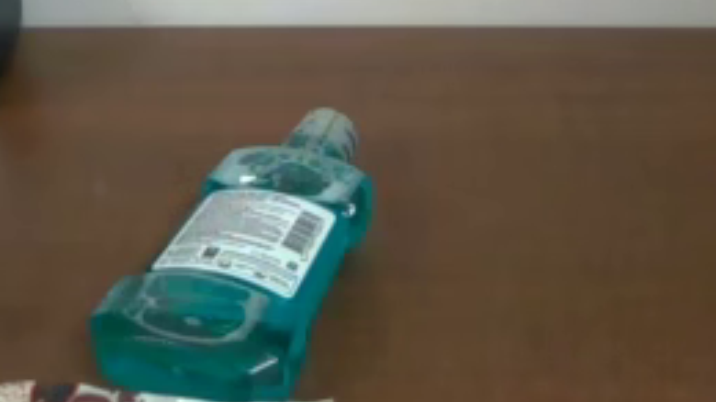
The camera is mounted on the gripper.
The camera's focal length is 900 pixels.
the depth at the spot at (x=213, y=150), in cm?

48.6 cm

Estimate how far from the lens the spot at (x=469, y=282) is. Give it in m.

0.394 m

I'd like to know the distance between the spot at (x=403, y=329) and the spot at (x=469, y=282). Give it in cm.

4.3 cm

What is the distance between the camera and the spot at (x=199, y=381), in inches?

12.4 in

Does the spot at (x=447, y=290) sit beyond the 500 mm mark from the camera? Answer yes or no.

no

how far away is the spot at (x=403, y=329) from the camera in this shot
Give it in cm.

36.8 cm

